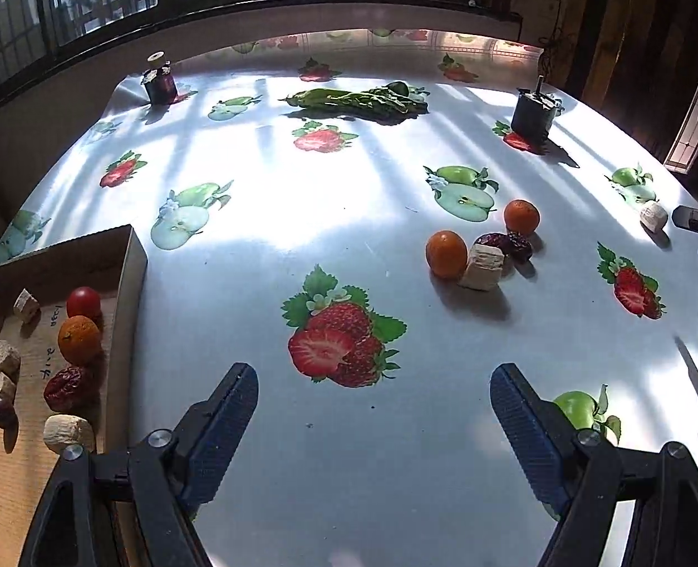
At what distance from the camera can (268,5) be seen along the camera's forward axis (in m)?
0.88

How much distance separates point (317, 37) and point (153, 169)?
0.41 meters

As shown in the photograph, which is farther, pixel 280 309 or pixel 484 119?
pixel 484 119

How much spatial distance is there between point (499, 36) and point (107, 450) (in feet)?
5.15

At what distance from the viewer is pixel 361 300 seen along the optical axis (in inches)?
9.15

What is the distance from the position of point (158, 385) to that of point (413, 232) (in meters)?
0.22

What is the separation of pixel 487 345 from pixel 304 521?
0.509ft

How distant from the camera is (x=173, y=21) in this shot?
846 mm

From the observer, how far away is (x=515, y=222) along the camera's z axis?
0.26 m

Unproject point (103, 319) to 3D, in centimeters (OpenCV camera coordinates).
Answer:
(-19.4, 2.9, 21.8)

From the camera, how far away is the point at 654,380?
17.7 centimetres

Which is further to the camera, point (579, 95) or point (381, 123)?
point (579, 95)

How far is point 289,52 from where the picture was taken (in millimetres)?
535

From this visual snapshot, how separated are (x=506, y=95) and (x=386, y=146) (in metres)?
0.34

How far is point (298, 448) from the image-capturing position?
0.17 metres

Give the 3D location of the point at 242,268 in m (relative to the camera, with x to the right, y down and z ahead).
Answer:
(-0.081, -0.011, 0.251)

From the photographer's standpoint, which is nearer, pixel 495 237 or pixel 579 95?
pixel 495 237

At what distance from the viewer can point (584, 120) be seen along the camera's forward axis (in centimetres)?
42.3

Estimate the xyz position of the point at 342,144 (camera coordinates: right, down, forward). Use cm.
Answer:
(-0.9, -15.6, 36.2)

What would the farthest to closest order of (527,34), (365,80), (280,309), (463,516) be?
(527,34)
(365,80)
(280,309)
(463,516)

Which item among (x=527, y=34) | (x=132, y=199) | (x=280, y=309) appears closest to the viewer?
(x=280, y=309)

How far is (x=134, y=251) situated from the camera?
227mm

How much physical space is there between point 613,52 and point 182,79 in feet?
4.59
